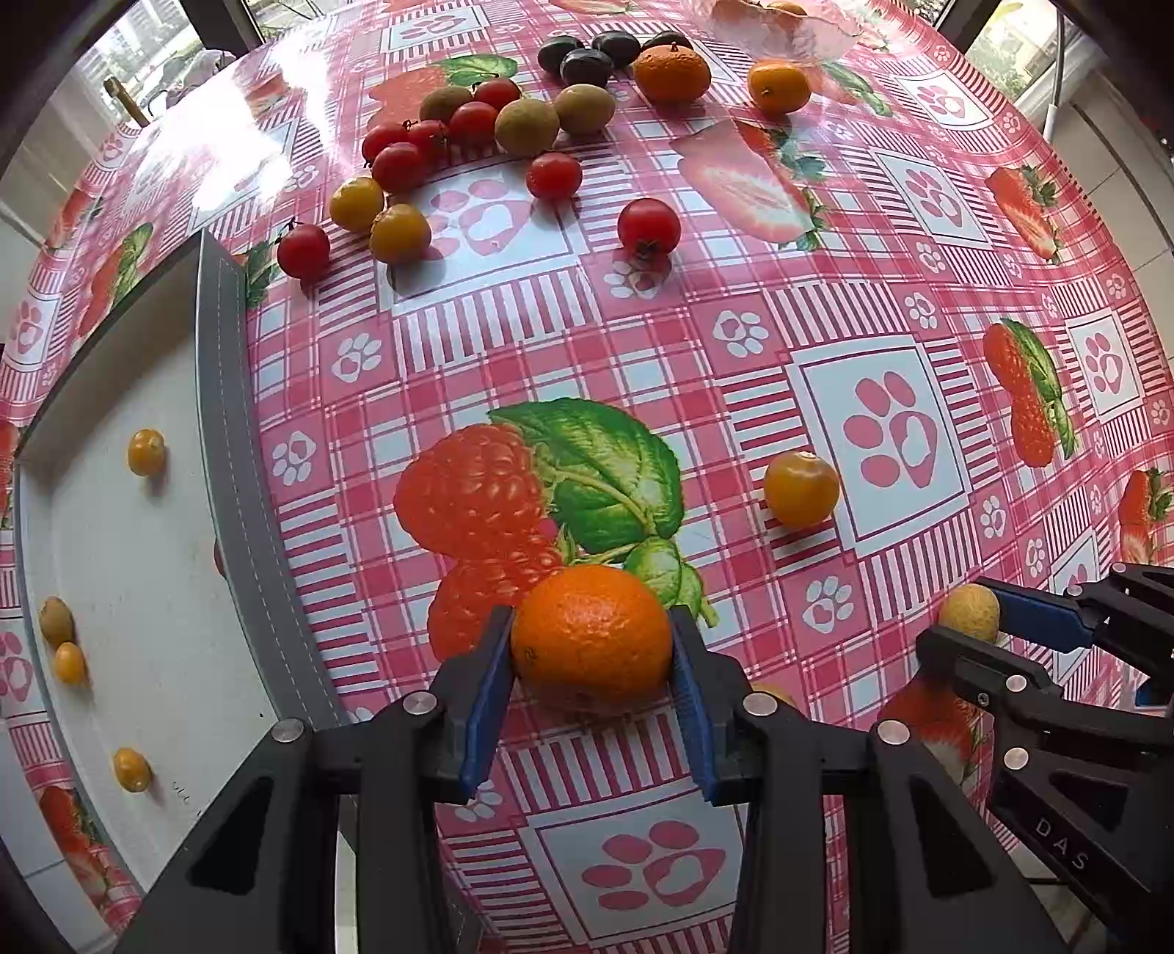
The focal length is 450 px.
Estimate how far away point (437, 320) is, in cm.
14.0
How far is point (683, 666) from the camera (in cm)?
8.8
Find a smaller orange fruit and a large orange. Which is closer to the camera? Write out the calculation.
Smaller orange fruit: pixel (800, 485), depth ≈ 11.8 cm
Large orange: pixel (588, 641), depth ≈ 9.4 cm
Compare the depths: 9.4 < 11.8
Closer to the camera: large orange
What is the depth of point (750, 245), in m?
0.148
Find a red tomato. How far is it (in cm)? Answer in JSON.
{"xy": [556, 173], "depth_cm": 13.3}
